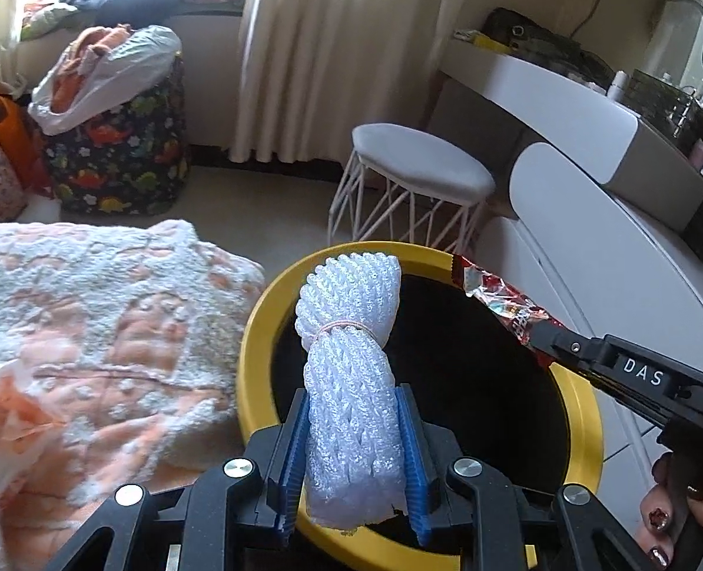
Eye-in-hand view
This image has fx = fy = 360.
What's the distance from my viewpoint to the surface at x=561, y=222? Answer in centimeters. Leave out the unit.
56.3
Does the surface at x=413, y=98 fall at a range of less than 50 centimetres from the camera?
Nope.
Please verify whether the lens is less than 7 centimetres from the surface at x=334, y=281.
Nope.
What's the distance from my viewpoint to the surface at x=267, y=407? Answer in centimeters. Leave out the unit.
17.5
Let me know the depth of the surface at x=131, y=404. Answer in centimeters. Leave out the unit.
17.4
Estimate the true distance between the surface at x=301, y=115 and the surface at x=264, y=145. Answer in centimeters. Leave out the unit.
16.6
